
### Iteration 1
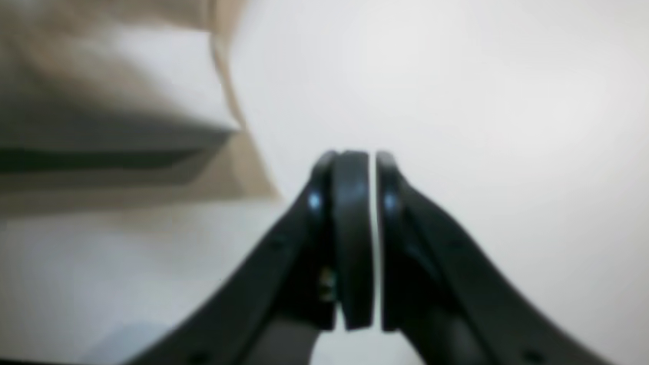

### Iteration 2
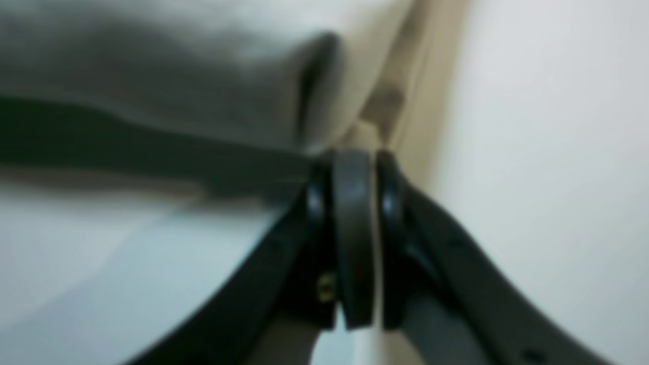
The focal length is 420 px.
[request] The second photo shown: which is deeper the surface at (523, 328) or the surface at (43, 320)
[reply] The surface at (43, 320)
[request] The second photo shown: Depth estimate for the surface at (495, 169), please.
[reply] 12.7 cm
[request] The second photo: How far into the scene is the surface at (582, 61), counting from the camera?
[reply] 12.6 cm
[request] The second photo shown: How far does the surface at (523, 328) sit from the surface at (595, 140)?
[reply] 9.4 cm
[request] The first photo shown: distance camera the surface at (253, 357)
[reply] 6.2 cm
